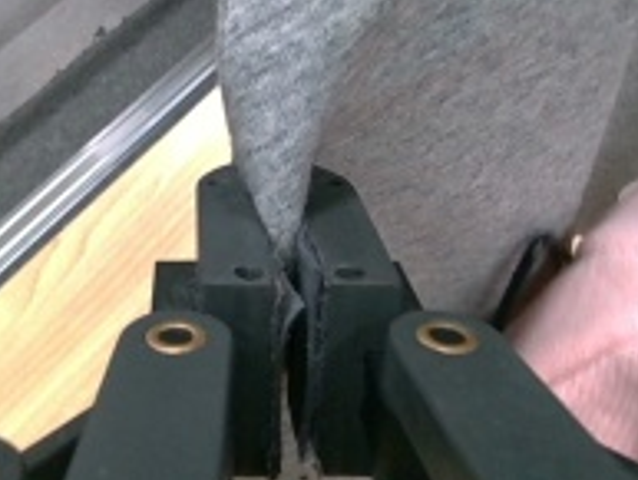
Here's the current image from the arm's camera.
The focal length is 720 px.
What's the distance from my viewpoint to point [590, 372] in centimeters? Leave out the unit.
15.6
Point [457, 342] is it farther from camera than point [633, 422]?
no
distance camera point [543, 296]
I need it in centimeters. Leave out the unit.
17.7
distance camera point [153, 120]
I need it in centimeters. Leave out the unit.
128.2
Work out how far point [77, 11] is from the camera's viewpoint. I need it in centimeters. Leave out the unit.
149.2
